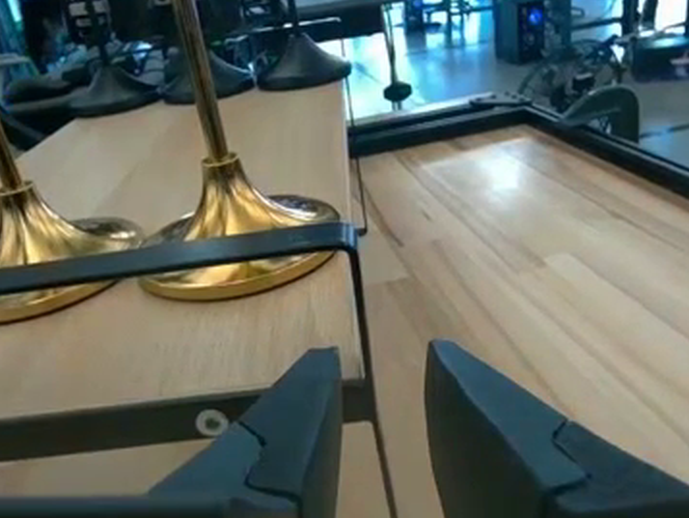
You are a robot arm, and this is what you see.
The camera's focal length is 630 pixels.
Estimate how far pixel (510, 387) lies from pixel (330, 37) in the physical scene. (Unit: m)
1.120 meters
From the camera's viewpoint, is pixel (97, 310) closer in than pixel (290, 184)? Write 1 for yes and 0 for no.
1
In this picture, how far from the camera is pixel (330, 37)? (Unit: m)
1.125 meters
